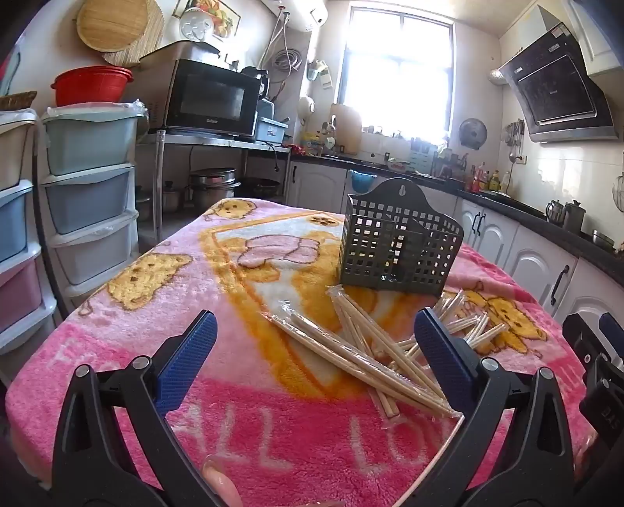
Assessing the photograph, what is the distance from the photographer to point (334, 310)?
287 millimetres

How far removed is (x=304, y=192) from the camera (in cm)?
174.7

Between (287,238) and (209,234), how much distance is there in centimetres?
16.2

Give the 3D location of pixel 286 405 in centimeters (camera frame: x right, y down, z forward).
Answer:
(-1.9, 12.1, 15.7)

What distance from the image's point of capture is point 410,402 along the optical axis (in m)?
0.157

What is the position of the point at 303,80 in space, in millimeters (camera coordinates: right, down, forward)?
(-70, -1455, 1707)

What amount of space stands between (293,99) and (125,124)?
1.645 m

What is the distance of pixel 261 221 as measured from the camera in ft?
1.927

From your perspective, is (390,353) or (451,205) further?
(451,205)

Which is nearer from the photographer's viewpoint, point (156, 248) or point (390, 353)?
point (390, 353)

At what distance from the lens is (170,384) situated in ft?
0.204

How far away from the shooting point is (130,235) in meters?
0.632

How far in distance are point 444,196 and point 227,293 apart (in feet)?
5.402

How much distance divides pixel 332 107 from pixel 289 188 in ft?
3.110

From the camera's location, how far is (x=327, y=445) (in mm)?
126

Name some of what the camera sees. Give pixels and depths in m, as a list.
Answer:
- dark perforated utensil holder (397, 246): 0.330 m
- pink blanket (229, 360): 0.189 m
- microwave (211, 98): 0.699 m

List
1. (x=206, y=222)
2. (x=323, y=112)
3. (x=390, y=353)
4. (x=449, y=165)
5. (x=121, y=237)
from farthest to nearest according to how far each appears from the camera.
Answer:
1. (x=323, y=112)
2. (x=449, y=165)
3. (x=121, y=237)
4. (x=206, y=222)
5. (x=390, y=353)

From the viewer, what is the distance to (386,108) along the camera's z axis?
1.948m
